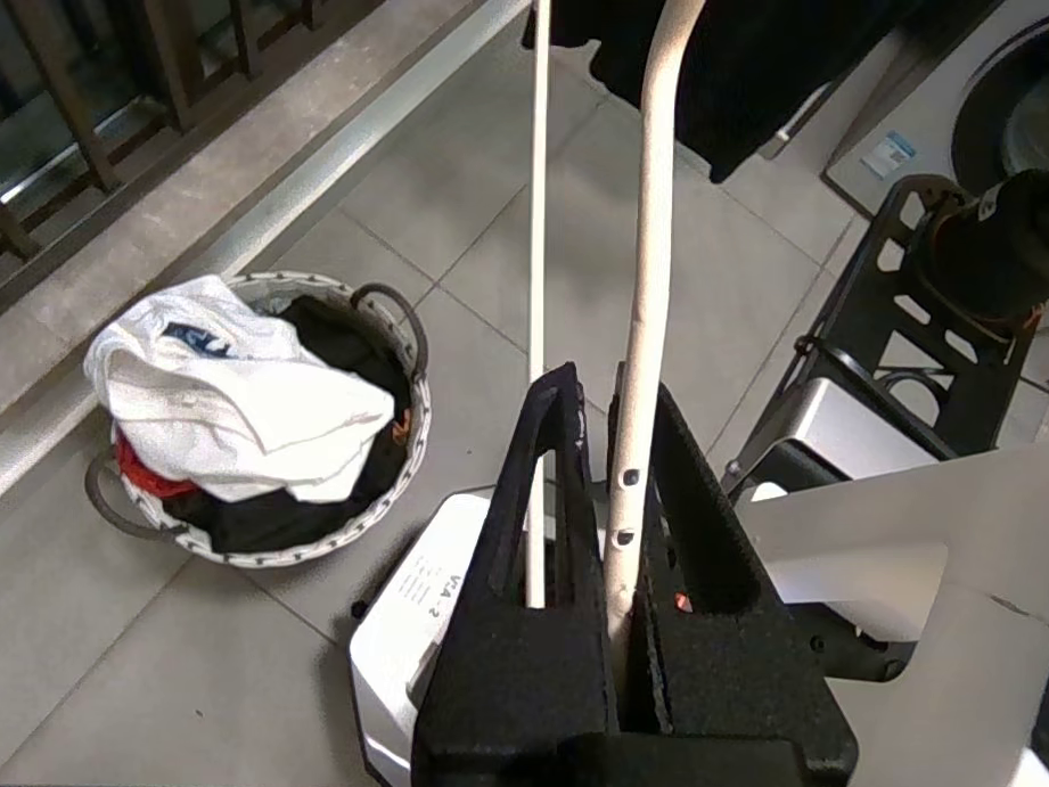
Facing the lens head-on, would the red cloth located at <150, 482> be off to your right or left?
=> right
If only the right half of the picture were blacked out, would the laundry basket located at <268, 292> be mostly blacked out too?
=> no
